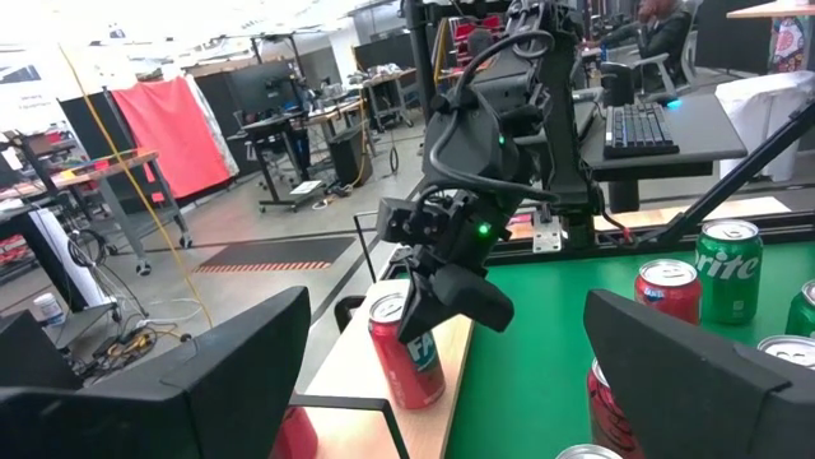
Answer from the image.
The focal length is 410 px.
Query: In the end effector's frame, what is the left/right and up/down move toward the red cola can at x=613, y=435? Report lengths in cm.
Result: Go 16.1 cm to the right and 22.5 cm down.
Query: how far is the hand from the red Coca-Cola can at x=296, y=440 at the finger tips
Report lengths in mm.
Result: The red Coca-Cola can at x=296, y=440 is 375 mm away.
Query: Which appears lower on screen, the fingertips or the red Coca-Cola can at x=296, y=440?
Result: The red Coca-Cola can at x=296, y=440 is lower in the image.
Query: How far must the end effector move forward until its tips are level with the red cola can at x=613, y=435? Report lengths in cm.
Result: The red cola can at x=613, y=435: 17.3 cm.
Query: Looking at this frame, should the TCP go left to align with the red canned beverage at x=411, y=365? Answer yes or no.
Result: yes
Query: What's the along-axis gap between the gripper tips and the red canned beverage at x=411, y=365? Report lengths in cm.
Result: It's 26.7 cm.
